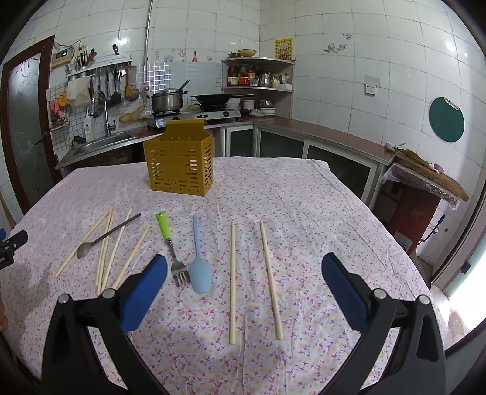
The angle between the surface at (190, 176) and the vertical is 1 deg.
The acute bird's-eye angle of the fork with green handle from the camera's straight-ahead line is 31 deg.
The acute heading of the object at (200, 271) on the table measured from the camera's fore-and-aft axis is 15 deg.
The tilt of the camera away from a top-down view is 58 deg.
